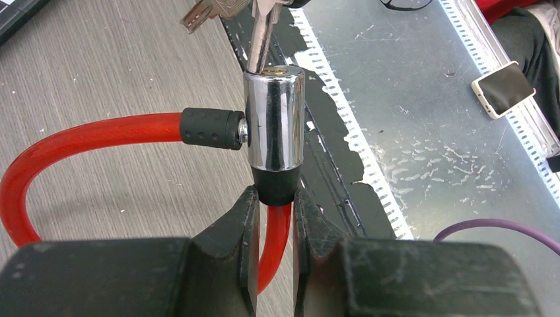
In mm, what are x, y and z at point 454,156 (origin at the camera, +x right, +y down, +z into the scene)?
(274, -4, 444)

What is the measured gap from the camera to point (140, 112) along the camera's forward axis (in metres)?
0.299

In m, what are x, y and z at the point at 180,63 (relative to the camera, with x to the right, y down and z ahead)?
(-0.116, -0.112, 0.332)

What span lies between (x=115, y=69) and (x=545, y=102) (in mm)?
837

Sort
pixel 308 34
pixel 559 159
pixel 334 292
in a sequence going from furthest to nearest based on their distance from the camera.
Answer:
pixel 559 159 → pixel 308 34 → pixel 334 292

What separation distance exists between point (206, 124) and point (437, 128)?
43.7cm

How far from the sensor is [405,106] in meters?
0.440

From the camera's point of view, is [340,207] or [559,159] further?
[559,159]

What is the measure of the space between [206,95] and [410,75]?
0.335m

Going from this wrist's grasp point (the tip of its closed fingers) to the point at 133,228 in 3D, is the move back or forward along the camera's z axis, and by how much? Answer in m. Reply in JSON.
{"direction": "forward", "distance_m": 0.115}

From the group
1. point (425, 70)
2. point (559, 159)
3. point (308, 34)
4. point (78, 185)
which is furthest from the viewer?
point (559, 159)

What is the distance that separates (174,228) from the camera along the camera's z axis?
27.7 cm

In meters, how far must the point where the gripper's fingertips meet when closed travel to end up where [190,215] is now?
0.166

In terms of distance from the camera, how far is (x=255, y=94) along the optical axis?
0.346ft

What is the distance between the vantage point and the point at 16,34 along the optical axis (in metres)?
0.278

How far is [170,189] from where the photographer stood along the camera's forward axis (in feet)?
0.938

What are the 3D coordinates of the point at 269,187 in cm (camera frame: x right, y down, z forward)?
(-0.4, 1.2, 12.3)

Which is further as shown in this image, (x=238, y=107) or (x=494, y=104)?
(x=494, y=104)

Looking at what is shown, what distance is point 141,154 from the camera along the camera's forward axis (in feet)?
0.941

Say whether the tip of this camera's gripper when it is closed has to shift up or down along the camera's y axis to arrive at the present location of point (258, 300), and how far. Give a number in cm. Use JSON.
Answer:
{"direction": "down", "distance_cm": 12.3}

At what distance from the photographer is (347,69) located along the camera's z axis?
1.378 ft

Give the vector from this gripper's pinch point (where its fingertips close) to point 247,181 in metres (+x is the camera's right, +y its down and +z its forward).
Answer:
(-0.032, 0.007, 0.168)

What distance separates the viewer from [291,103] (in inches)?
4.24

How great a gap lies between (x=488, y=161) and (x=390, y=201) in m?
0.228

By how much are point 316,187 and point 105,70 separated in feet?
0.873

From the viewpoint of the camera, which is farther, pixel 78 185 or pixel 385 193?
pixel 385 193

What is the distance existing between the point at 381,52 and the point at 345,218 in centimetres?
28.2
